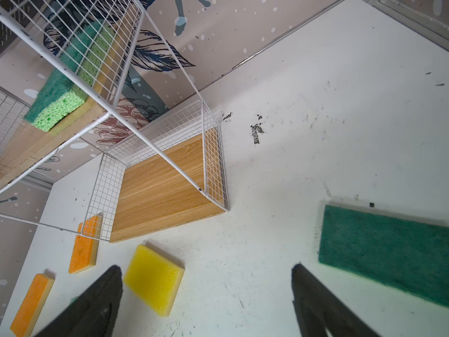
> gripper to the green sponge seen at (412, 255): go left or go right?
right
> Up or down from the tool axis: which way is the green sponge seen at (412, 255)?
down
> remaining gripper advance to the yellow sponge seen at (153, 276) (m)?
0.151 metres
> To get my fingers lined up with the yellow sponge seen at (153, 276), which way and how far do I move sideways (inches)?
3.5 inches to the left
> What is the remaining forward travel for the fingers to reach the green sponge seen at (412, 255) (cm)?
6.7 centimetres
